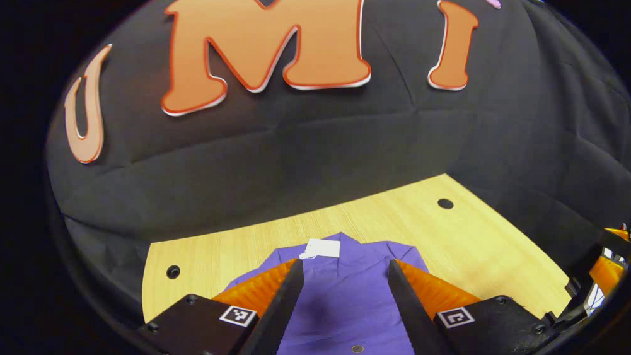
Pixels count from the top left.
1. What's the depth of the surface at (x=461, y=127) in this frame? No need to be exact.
Approx. 47 centimetres
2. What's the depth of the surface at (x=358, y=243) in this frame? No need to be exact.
Approx. 47 centimetres
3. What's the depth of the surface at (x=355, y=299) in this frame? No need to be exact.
Approx. 33 centimetres
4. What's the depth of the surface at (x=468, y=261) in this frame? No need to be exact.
Approx. 34 centimetres
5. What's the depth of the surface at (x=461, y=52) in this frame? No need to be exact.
Approx. 29 centimetres
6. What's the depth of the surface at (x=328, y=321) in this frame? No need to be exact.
Approx. 29 centimetres
